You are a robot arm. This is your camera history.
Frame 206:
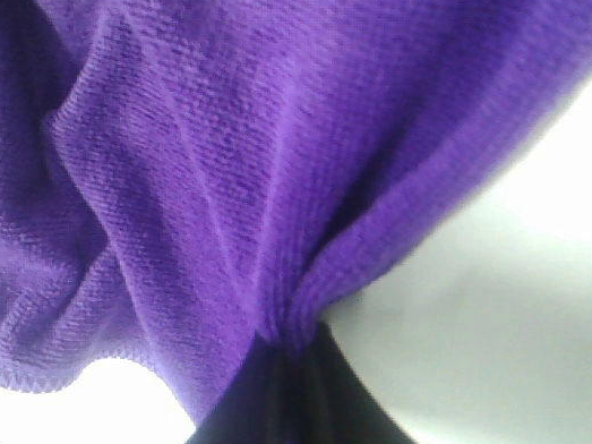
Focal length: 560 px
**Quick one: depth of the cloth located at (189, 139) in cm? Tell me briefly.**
It's 10.7cm away.

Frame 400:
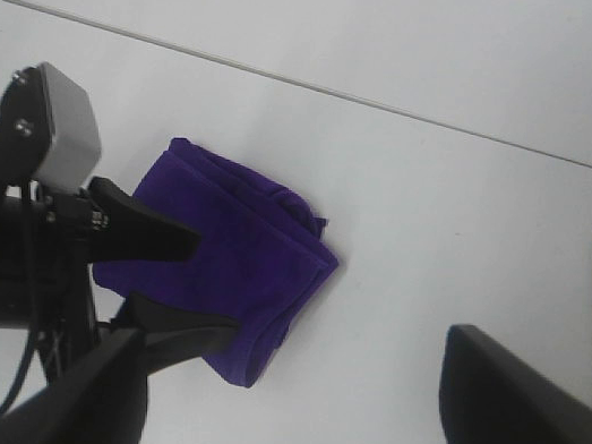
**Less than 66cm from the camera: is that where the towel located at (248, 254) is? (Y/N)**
Y

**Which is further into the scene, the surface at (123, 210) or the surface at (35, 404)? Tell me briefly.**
The surface at (123, 210), by depth.

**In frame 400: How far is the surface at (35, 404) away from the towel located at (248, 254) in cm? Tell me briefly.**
The distance is about 33.8cm.

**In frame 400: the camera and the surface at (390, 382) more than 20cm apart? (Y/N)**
Y

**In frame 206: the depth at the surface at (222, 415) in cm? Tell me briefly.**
The camera is 8.3cm from the surface at (222, 415).

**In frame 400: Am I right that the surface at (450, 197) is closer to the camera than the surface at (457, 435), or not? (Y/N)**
N

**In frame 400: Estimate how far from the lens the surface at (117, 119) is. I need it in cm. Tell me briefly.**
I'd say 48.7cm.

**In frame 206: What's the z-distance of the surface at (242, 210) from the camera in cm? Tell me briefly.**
It's about 10.9cm away.

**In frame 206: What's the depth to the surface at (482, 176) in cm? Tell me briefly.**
About 8.9cm.

